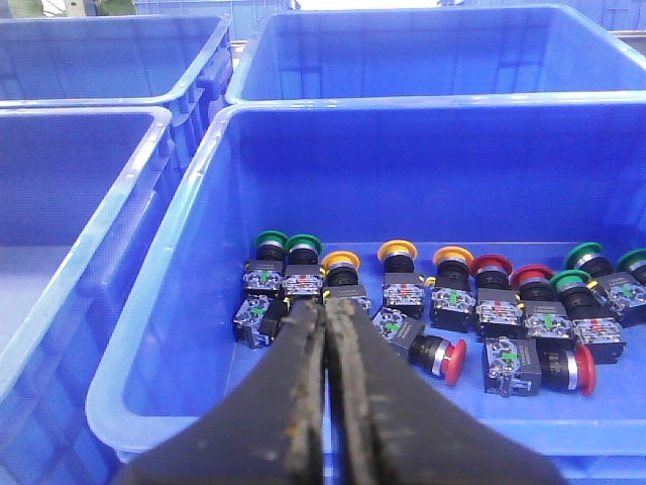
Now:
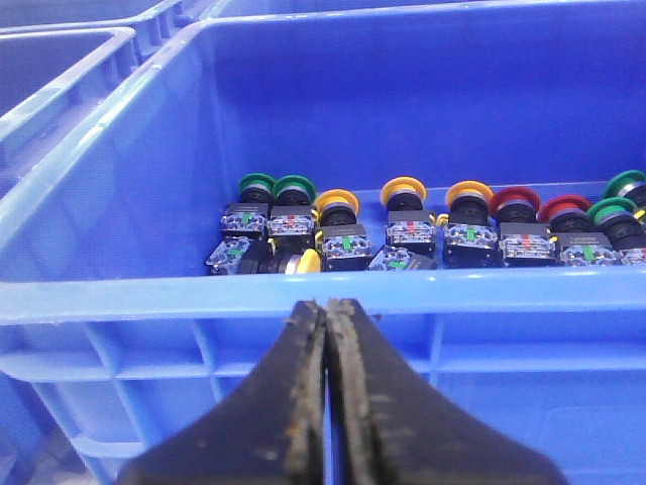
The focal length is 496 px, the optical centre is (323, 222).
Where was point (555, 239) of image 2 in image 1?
[522, 306]
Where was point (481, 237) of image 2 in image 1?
[462, 302]
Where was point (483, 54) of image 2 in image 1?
[470, 141]
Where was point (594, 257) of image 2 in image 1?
[552, 325]
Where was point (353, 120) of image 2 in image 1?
[357, 188]
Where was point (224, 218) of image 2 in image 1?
[246, 276]
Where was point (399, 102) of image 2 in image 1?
[396, 175]
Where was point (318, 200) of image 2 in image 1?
[325, 259]
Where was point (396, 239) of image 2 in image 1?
[391, 301]
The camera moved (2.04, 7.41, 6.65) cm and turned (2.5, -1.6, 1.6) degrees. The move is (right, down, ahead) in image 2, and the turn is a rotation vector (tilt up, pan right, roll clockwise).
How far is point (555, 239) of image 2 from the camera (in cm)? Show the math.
Same point in image 1: (522, 306)
Lens distortion: small
Corrected for the turn = (522, 306) rotated by (-2.5, 1.6, -1.6) degrees = (543, 324)
Parallax in y = 324 - 239 = 85 px
Pixels from centre = 324 - 222 = 102 px
Depth = (focal length * move down - pixels from centre * move ahead) / parallax = (496 * 7.41 - 102 * 6.65) / 85 = (3675.36 - 678.3) / 85 = 2997.06 / 85 = 35.3 cm
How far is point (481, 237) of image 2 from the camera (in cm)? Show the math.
Same point in image 1: (462, 302)
Lens distortion: small
Corrected for the turn = (462, 302) rotated by (-2.5, 1.6, -1.6) degrees = (481, 321)
Parallax in y = 321 - 237 = 84 px
Pixels from centre = 321 - 222 = 99 px
Depth = (focal length * move down - pixels from centre * move ahead) / parallax = (496 * 7.41 - 99 * 6.65) / 84 = (3675.36 - 658.35) / 84 = 3017.01 / 84 = 35.9 cm
